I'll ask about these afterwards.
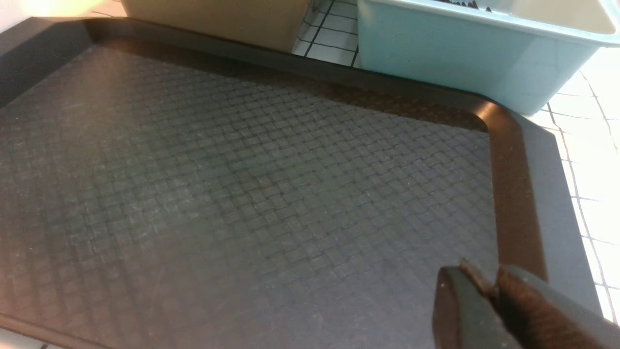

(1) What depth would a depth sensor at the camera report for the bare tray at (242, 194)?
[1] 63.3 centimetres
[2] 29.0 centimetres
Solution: 2
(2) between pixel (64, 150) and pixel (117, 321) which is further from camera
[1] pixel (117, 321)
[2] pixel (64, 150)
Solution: 2
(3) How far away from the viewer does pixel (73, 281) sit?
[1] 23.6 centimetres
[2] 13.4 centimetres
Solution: 1
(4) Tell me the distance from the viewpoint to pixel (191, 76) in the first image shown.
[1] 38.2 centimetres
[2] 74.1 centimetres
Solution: 1
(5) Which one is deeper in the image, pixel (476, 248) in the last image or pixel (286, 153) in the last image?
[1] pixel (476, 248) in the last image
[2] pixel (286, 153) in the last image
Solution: 2
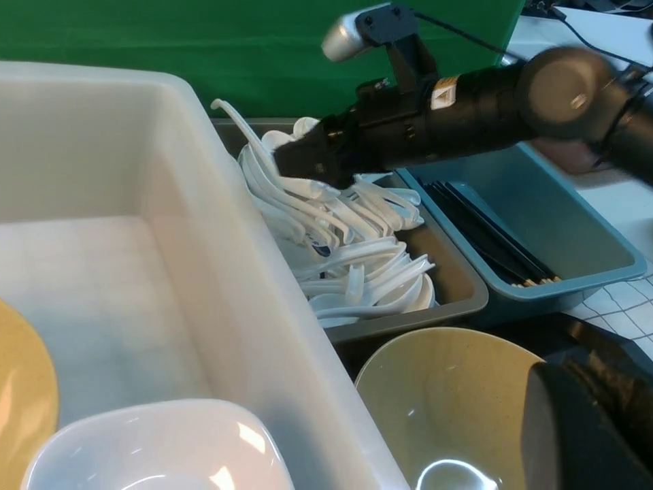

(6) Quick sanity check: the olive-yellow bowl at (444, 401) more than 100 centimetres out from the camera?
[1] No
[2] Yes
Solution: 1
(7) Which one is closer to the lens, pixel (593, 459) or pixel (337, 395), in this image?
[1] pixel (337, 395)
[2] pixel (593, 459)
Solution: 2
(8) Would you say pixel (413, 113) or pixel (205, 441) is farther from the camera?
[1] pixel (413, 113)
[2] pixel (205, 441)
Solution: 1
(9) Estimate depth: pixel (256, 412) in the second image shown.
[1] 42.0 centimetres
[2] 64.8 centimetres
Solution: 1
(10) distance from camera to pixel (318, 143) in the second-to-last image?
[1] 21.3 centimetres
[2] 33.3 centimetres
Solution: 2
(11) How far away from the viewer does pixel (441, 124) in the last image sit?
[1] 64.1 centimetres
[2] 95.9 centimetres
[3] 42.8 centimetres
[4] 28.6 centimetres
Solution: 3
